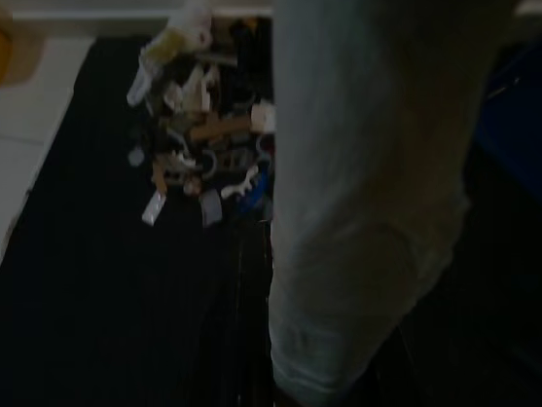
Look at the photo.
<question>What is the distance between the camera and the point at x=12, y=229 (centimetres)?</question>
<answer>101.1 centimetres.</answer>
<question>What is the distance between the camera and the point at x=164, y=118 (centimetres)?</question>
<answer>94.6 centimetres.</answer>
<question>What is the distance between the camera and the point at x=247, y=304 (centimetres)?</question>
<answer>7.0 centimetres.</answer>
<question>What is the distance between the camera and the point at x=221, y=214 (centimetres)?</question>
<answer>84.8 centimetres.</answer>
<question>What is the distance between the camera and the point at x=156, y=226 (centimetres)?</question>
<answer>89.5 centimetres.</answer>
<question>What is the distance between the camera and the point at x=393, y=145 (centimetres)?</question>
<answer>4.0 centimetres.</answer>
